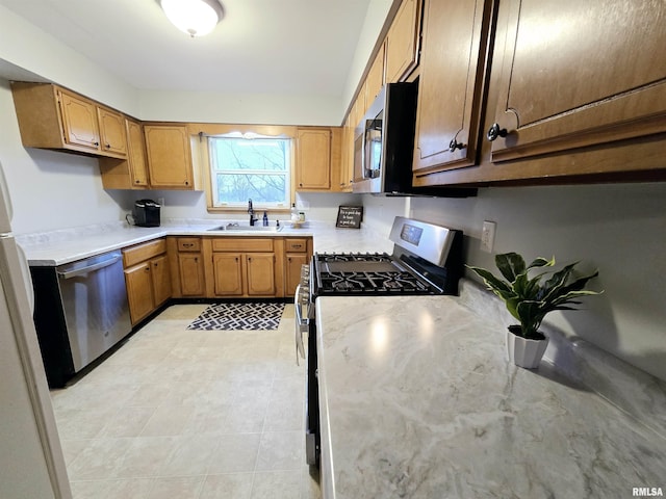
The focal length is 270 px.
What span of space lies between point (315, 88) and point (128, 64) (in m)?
1.82

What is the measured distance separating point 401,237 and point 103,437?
1.99m

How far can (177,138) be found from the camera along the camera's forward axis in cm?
319

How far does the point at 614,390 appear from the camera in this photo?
559mm

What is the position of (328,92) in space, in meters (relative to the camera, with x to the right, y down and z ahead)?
(-0.06, -1.85, 3.13)

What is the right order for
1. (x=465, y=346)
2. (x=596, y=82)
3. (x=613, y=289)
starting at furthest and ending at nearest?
(x=465, y=346) → (x=613, y=289) → (x=596, y=82)

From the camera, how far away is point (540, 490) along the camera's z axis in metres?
0.38

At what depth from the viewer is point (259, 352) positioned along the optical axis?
87.5 inches

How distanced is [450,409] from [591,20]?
678mm

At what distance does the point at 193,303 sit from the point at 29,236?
1.52m

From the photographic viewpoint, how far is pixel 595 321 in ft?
2.06

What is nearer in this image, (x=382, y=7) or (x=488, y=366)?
(x=488, y=366)

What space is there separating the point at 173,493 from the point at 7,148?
272cm

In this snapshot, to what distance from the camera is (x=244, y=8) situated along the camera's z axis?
1731mm

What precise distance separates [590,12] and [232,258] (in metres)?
3.19

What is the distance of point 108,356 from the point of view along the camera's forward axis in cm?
217

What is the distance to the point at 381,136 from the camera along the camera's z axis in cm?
114

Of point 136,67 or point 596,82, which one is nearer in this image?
point 596,82

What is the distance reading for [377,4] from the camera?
152cm

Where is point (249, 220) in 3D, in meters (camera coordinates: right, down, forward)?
(-1.13, -0.39, 3.61)

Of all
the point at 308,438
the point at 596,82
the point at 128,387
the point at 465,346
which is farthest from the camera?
the point at 128,387

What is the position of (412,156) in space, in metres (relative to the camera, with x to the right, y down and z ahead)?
(0.32, -0.38, 1.08)

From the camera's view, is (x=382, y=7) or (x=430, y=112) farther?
(x=382, y=7)
